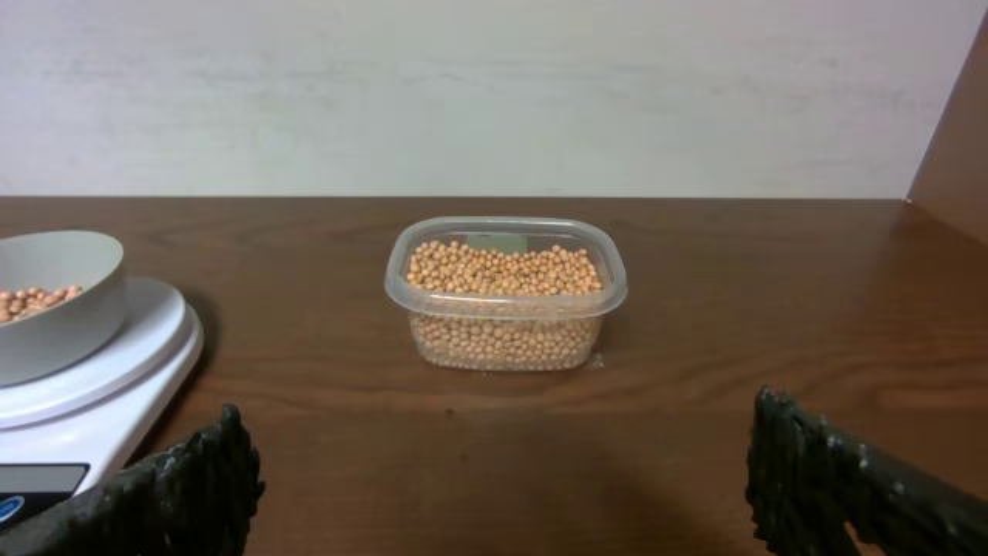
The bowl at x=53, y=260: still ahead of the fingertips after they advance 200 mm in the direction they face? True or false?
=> True
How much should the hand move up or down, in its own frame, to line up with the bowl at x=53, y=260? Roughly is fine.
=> 61 mm down
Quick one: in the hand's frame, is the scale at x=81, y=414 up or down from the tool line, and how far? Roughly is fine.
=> 120 mm down
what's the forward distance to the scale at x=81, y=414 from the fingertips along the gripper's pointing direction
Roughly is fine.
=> 153 mm
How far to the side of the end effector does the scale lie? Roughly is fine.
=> 236 mm to the left
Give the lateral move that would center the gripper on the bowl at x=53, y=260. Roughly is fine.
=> 303 mm to the left
